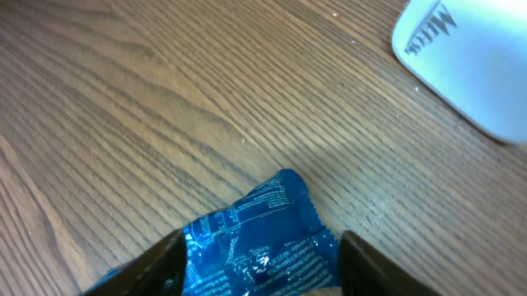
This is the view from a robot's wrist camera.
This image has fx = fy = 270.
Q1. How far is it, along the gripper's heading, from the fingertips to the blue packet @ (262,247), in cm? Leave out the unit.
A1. 2

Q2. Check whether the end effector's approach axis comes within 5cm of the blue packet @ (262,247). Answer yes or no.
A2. yes

